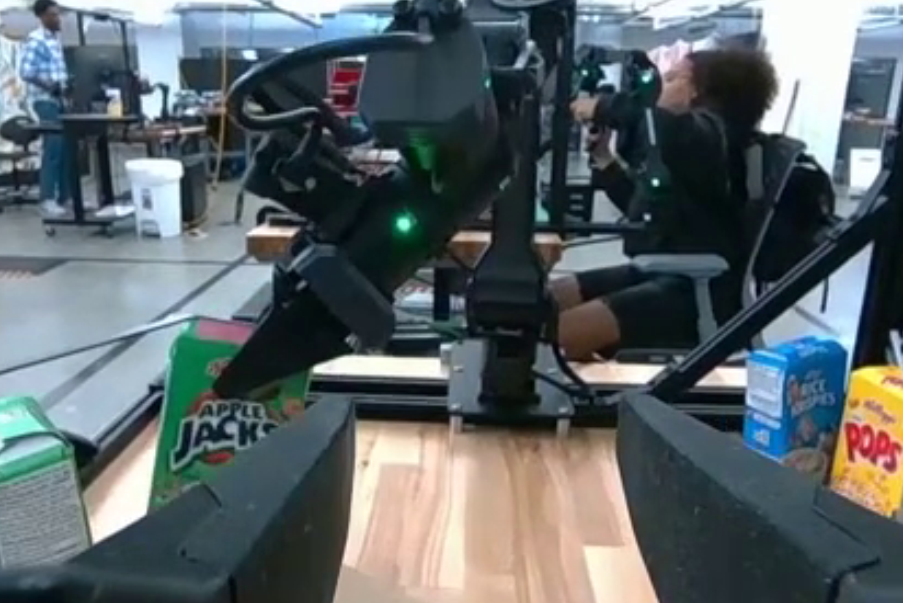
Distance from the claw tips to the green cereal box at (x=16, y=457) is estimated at 0.280 m.
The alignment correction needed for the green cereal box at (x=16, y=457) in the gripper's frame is 0.193 m to the left and 0.112 m down.
